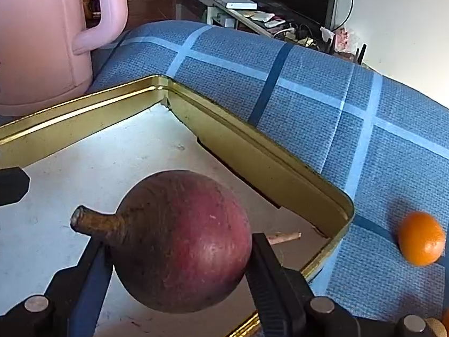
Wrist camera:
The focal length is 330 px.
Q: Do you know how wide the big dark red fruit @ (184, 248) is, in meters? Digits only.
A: 0.044
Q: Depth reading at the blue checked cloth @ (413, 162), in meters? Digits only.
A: 0.233
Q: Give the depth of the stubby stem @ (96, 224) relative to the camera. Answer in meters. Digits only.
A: 0.092
